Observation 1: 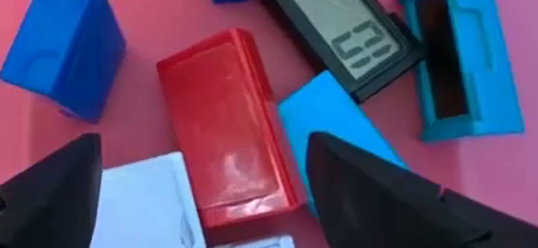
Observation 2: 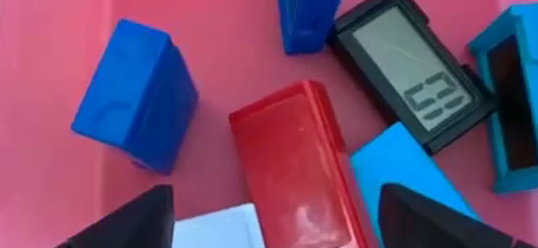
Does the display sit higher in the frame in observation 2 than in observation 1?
No
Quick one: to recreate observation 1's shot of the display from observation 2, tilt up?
No
